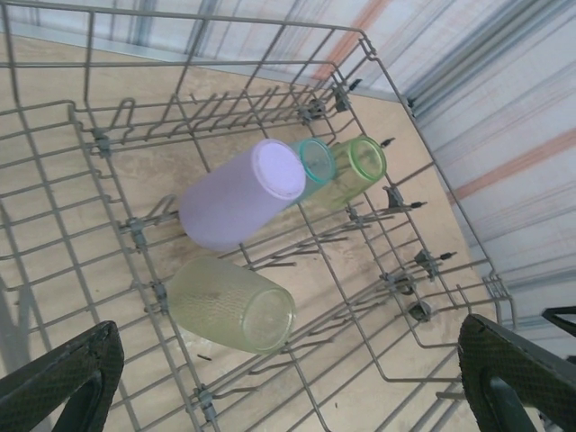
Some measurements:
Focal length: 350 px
How far does the dish rack near (x=135, y=234) lie from the point of view of this shot in millimetres? Roughly is fine.
384 mm
Distance of the paler yellow-green cup near (x=229, y=306) from the lens in millimetres? Roughly is fine.
287 mm
How far off is the teal cup near (x=317, y=161) from whoever took this picture in millimetres? Roughly is fine.
392 mm
What's the front-to-back distance from the surface at (x=204, y=292) to the surface at (x=70, y=227), relative to the camera in millimetres? Roughly is fine.
62 mm
Which is nearer to us in this shot, the surface at (x=236, y=395) or the surface at (x=254, y=278)?
the surface at (x=254, y=278)
Guess how far the surface at (x=72, y=40) is from the lens. Use millimetres. Roughly is fine.
471 mm
